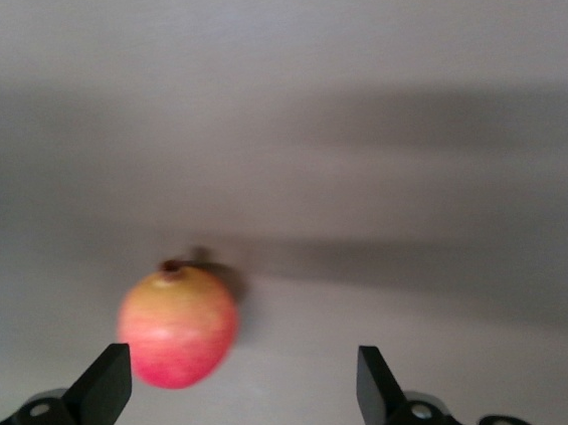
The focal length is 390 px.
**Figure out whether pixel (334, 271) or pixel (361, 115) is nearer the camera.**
Pixel (361, 115)

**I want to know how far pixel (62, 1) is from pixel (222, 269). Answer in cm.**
19.6 cm

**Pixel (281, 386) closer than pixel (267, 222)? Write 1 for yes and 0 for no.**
0

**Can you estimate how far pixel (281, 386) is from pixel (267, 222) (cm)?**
14.8 cm

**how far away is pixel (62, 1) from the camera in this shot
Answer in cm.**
22.5 cm

